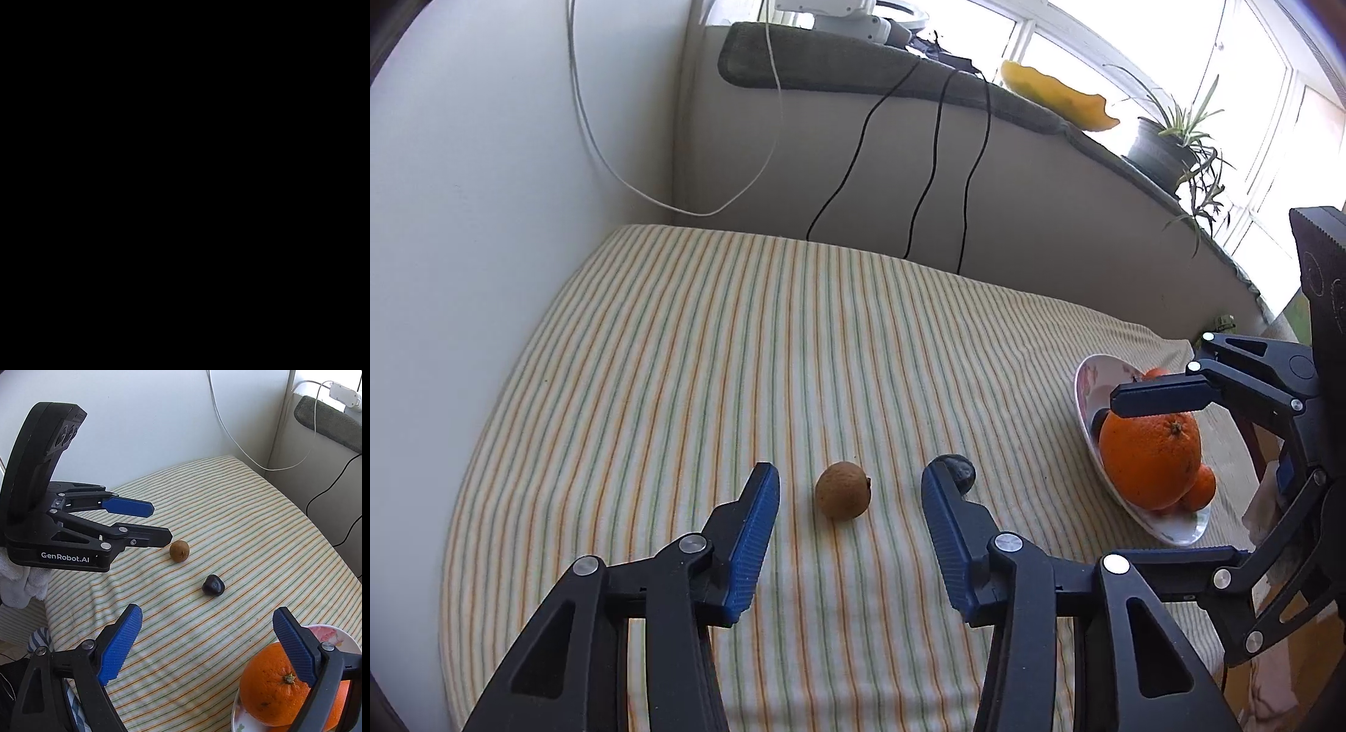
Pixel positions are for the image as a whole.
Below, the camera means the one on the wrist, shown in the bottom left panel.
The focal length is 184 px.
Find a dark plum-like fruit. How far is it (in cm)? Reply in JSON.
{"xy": [213, 585], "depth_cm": 19.9}
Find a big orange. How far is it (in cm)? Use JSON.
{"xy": [270, 688], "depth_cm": 9.2}
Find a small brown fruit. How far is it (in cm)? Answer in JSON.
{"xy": [179, 551], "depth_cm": 21.7}
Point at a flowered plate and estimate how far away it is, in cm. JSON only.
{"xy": [338, 638], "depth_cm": 15.4}
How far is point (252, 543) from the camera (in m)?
0.251
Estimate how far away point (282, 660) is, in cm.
10.4
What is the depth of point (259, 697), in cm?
9.2
